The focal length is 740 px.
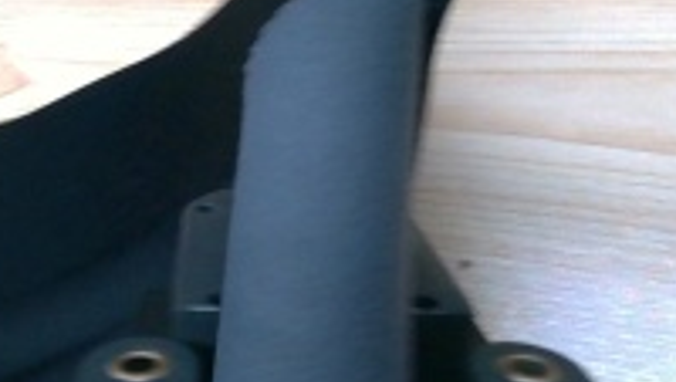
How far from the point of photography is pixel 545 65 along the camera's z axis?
0.172 m

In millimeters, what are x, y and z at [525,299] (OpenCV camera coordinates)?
(34, 20, 142)

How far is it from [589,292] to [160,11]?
0.475 ft

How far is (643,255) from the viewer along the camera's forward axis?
142 millimetres

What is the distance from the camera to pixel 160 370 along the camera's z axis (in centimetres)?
7.4

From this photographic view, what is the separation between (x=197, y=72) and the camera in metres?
0.194

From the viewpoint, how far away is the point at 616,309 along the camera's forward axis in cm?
13.7

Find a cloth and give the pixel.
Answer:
(322, 204)

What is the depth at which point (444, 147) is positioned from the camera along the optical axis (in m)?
0.167

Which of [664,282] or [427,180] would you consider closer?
[664,282]

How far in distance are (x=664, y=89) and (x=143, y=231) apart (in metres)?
0.118

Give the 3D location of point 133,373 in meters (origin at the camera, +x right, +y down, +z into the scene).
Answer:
(-0.021, 0.019, 0.073)

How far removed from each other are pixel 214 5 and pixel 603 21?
0.336ft

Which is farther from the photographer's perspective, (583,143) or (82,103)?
(82,103)

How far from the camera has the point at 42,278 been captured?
17.1cm

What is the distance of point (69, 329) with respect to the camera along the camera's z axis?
0.530 ft

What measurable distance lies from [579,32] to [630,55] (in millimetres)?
13

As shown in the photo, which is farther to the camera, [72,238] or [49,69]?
[49,69]
